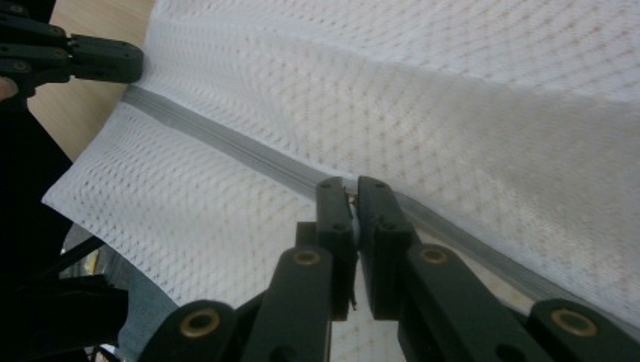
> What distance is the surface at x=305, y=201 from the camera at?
144mm.
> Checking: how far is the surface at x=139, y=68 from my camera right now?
227mm.
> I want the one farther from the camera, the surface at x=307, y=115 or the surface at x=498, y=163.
The surface at x=307, y=115.
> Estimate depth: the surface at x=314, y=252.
72mm.
